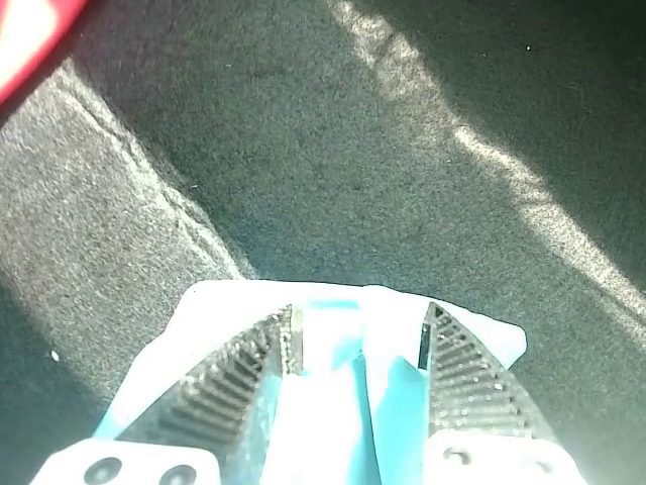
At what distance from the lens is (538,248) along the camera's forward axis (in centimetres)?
21.0

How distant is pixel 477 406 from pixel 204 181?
0.514ft

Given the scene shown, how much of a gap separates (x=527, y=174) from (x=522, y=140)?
0.02 metres

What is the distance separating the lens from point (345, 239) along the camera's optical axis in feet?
0.69

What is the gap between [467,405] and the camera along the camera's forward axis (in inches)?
3.57

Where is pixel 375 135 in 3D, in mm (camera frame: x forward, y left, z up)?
(214, -27, 47)

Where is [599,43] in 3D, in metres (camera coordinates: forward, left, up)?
(0.225, -0.137, 0.095)

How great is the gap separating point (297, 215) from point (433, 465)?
0.480 feet

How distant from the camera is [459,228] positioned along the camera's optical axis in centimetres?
21.0

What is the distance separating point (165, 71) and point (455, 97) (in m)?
0.14

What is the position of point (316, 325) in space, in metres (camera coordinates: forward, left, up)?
(0.141, 0.001, -0.027)

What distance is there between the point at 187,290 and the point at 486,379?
14.2cm

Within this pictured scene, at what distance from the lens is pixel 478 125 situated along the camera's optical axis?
216 mm

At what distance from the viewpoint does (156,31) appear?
0.711 feet

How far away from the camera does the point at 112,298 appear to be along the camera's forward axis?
203mm

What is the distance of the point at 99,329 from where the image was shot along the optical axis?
7.88 inches

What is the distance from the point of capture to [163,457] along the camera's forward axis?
0.240ft

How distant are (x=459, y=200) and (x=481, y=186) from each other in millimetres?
12
